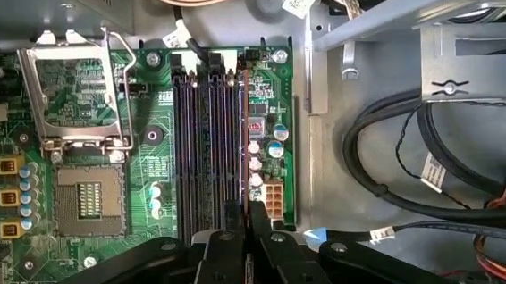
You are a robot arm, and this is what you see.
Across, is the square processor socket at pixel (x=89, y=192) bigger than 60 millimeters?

No

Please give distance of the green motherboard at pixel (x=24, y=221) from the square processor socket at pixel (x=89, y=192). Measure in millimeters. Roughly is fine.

38 millimeters

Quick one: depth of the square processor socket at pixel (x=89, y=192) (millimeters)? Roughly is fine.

202 millimeters

